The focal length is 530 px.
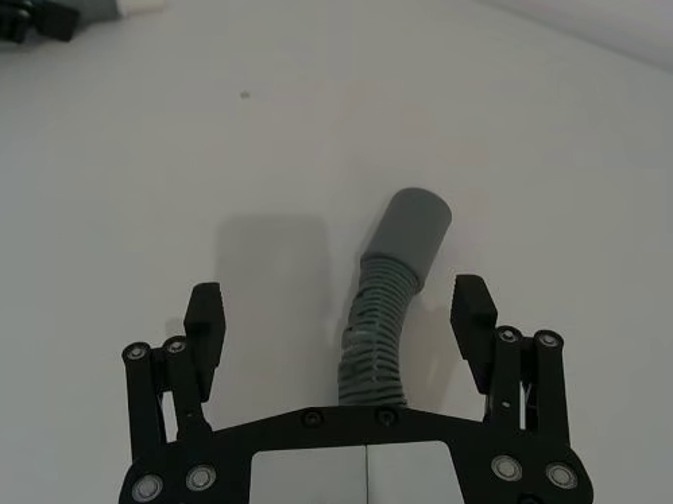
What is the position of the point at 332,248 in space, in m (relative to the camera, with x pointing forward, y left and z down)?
(0.223, 0.002, -0.002)

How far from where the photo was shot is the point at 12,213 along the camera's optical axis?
0.217 metres

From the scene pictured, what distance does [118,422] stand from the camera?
18.3 centimetres

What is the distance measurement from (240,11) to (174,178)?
11.7cm

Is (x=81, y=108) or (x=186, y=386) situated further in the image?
(x=81, y=108)

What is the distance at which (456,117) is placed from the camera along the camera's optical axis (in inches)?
10.34

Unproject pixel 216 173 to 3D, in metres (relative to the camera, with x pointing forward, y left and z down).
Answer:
(0.235, 0.054, -0.035)

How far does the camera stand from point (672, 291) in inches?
8.93

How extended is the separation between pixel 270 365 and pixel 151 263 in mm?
64

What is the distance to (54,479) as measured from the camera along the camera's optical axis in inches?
6.82

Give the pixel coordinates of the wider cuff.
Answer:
(410, 227)

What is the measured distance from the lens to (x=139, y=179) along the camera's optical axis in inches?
9.06

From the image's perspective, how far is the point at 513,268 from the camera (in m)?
0.225

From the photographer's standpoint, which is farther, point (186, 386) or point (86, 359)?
point (86, 359)

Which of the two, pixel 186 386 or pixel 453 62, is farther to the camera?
pixel 453 62

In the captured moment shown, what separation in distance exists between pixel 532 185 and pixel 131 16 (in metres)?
0.226

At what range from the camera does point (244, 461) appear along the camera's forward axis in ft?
0.355

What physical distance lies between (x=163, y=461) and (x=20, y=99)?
21.4cm
